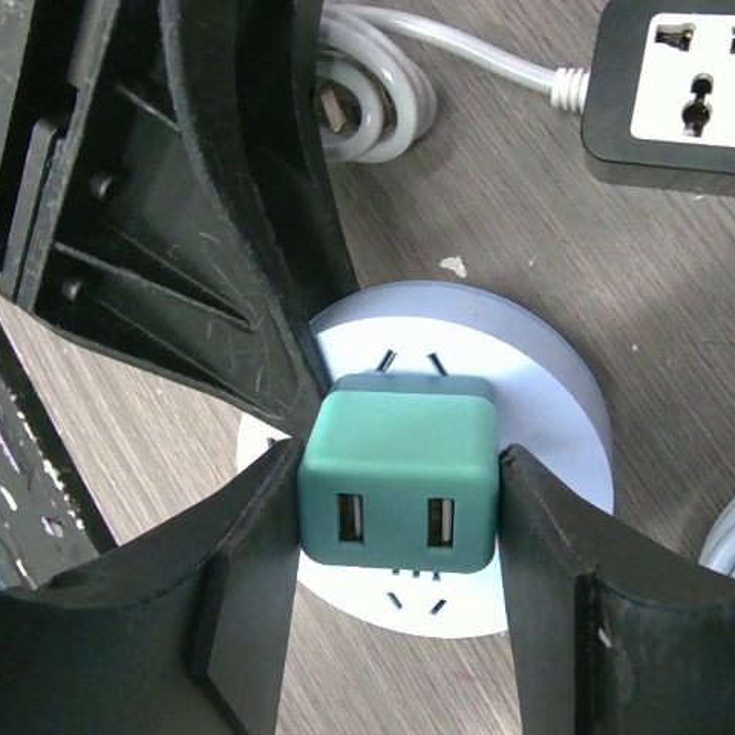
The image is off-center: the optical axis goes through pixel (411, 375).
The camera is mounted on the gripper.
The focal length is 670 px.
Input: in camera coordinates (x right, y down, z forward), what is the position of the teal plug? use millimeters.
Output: (-2, 18, 124)
